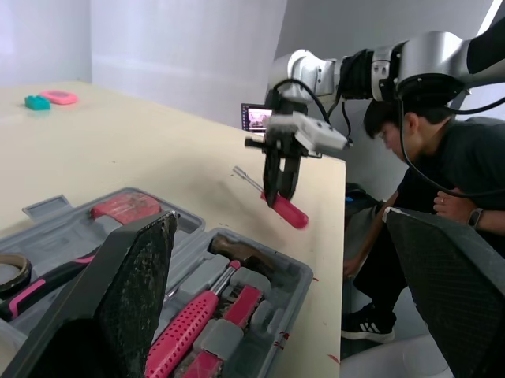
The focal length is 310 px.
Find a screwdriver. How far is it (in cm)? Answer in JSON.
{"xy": [295, 216], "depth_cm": 37.9}
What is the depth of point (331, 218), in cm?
45.1
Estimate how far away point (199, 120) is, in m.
0.767
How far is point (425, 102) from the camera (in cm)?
34.0
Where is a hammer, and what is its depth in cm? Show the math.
Location: (249, 256)
Edge pixels: (211, 240), (274, 268)
Size in pixels = √((274 − 211)² + (268 − 240)²) = 69 px
Actual size ≈ 7.0 cm
Depth = focal length × actual size / size in pixels = 310 × 7.0 / 69 = 31.4 cm
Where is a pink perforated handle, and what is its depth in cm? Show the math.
Location: (172, 344)
Edge pixels: (168, 326), (192, 344)
Size in pixels = √((192 − 168)² + (344 − 326)²) = 30 px
Actual size ≈ 2.1 cm
Depth = focal length × actual size / size in pixels = 310 × 2.1 / 30 = 21.7 cm
